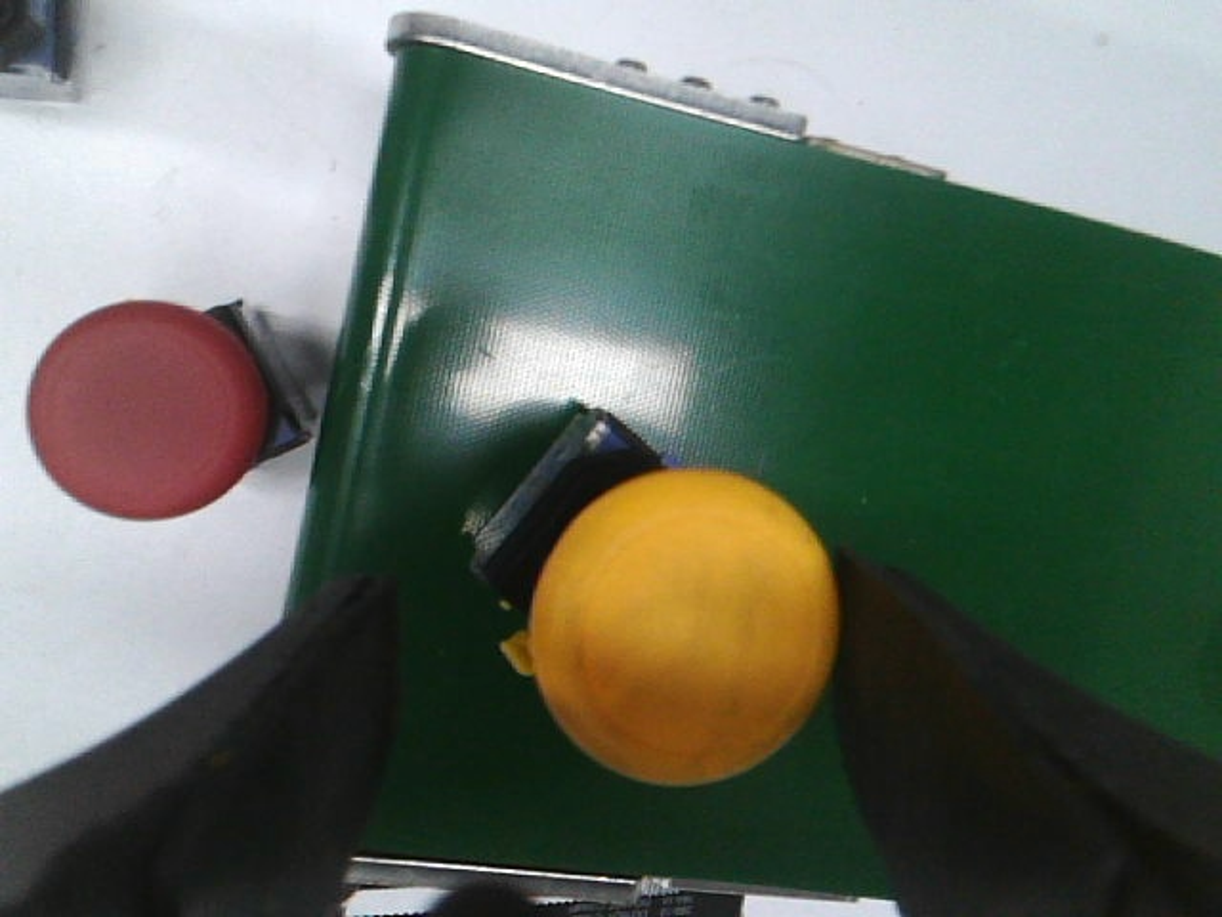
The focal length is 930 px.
Q: What width must the gripper clear to close on the yellow dome-capped push button near (682,623)? Report lengths in inches.
A: approx. 1.7 inches
Q: Farther one, the white worktop or the green conveyor belt?
A: the white worktop
Q: Can you tell me whether the red dome-capped push button near (146,405) or the yellow dome-capped push button near (682,623) is closer to the camera?
A: the yellow dome-capped push button
